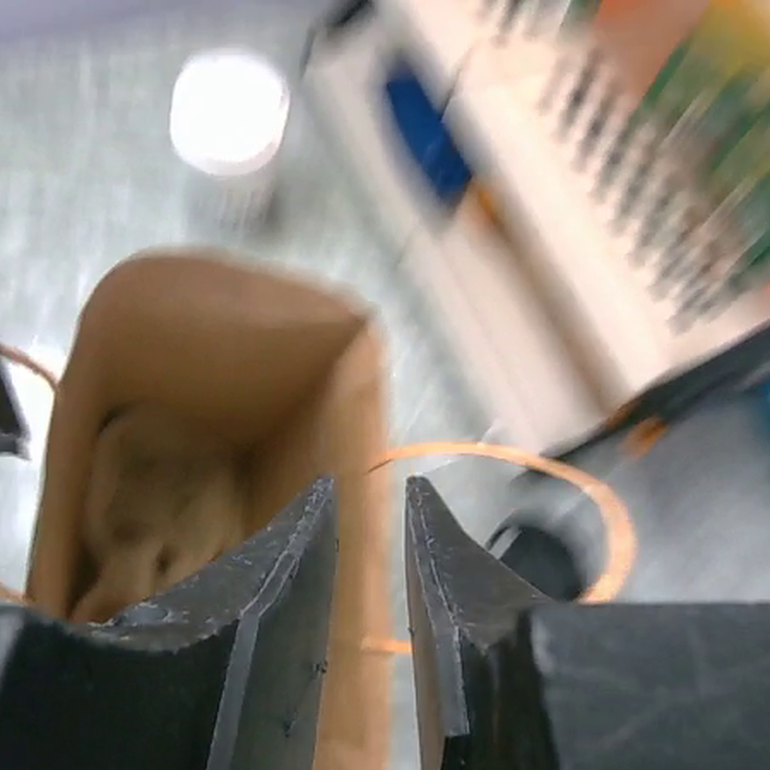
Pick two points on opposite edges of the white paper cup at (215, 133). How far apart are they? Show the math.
Physical size ≈ 8.5 cm
Edges: (170, 125), (281, 145)
Size in the image = √((281 − 170)² + (145 − 125)²) = 113 px
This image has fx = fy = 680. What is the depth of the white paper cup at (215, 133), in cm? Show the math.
Distance = focal length × physical size / size in the image = 680 × 8.5 / 113 = 51.2 cm
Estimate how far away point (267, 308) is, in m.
0.311
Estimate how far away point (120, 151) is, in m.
0.631
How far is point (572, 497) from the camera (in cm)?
59.3
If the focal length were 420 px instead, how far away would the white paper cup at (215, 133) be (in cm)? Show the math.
Distance = focal length × physical size / size in the image = 420 × 8.5 / 113 = 31.6 cm
